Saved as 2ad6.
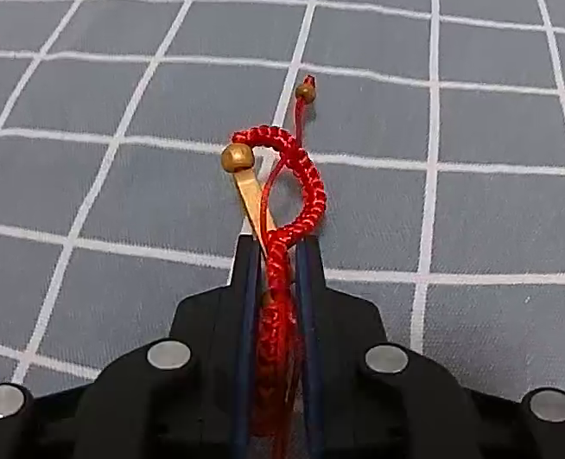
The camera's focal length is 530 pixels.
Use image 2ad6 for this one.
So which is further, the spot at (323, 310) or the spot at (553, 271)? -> spot at (553, 271)
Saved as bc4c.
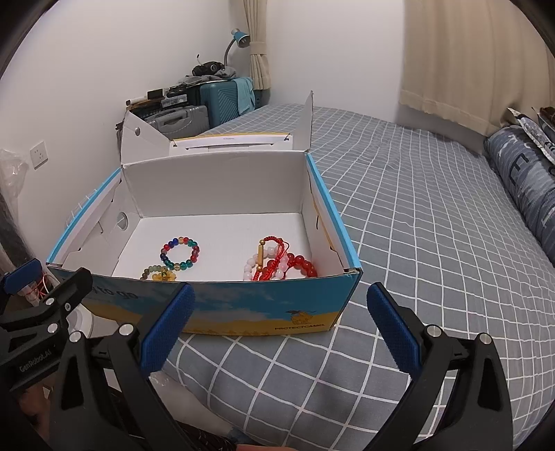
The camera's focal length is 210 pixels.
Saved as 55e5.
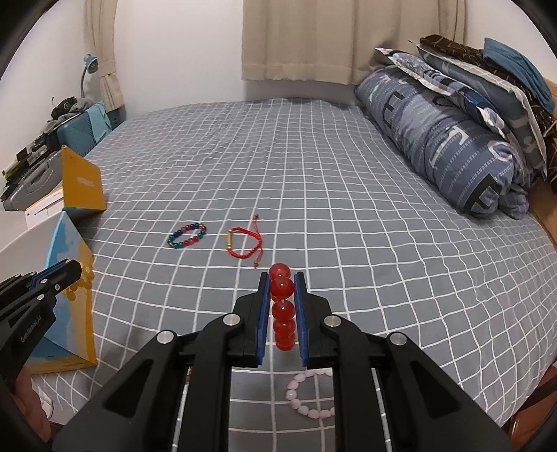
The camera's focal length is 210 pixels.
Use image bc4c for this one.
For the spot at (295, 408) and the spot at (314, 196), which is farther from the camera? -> spot at (314, 196)
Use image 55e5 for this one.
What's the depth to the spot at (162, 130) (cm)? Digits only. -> 82.6
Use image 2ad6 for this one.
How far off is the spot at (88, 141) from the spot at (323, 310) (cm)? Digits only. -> 10.6
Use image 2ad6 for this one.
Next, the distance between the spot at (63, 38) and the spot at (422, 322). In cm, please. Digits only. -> 16.8
